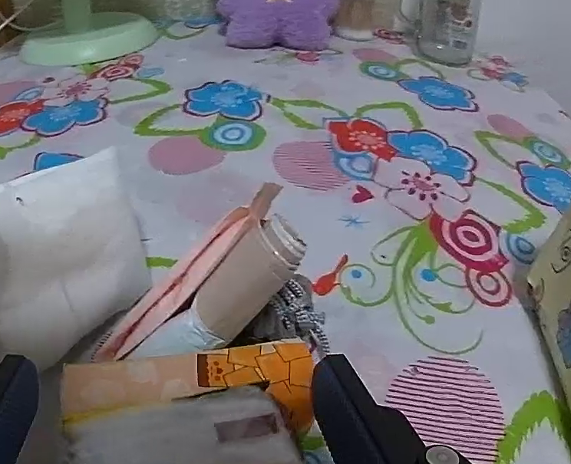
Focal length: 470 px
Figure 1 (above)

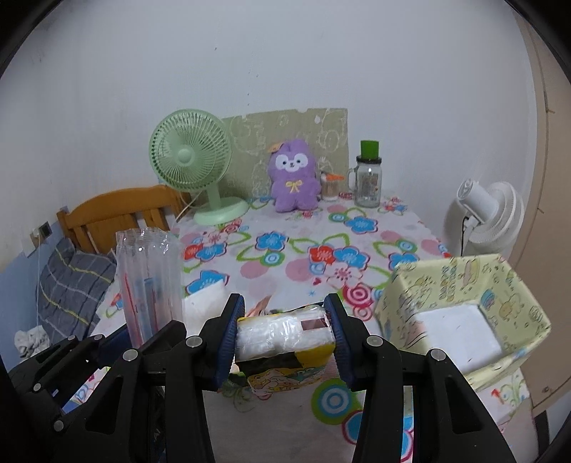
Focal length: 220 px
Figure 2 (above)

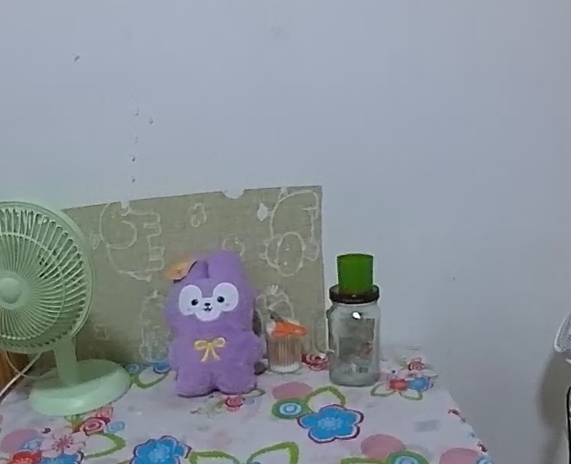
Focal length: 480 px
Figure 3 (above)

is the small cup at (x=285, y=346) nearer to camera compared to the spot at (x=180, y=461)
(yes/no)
No
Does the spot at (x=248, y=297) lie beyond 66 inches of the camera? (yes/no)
No
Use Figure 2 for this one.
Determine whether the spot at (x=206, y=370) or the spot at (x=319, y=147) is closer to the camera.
The spot at (x=206, y=370) is nearer the lens.
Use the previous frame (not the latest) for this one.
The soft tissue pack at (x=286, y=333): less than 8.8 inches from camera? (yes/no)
Yes
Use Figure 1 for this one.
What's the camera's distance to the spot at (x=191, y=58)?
19 inches.
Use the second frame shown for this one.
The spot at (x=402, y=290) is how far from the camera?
The spot at (x=402, y=290) sits about 8 inches away.
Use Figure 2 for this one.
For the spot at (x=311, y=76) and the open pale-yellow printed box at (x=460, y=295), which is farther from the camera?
The spot at (x=311, y=76) is further away.
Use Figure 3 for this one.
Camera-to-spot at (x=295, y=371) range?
Estimated at 29 inches.
